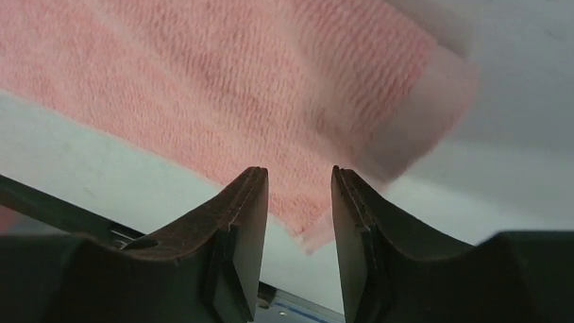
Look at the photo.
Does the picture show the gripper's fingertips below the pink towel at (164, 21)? yes
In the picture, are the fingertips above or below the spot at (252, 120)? below
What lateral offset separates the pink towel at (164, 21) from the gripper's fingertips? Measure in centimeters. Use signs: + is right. -5
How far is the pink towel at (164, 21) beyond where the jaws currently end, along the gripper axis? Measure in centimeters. 4
